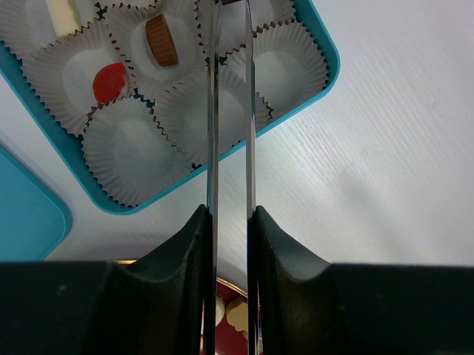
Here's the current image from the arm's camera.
Query: Suppose someone at the camera is told the chocolate seen at 160,42 is rightward of the lid seen at 35,218. Were they told the truth?
Result: Yes.
Query: Cutting the photo along a vertical line between the lid seen at 35,218 and the chocolate seen at 160,42, which half, left or right, would the lid seen at 35,218 end up in?
Result: Left.
